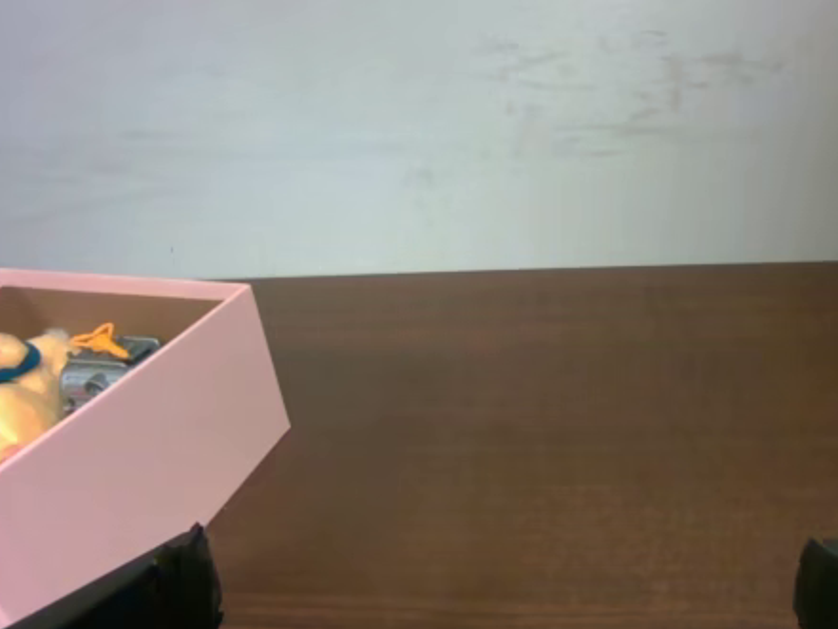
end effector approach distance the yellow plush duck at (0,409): 21 cm
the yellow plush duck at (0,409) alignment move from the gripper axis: 28 cm left and 10 cm down
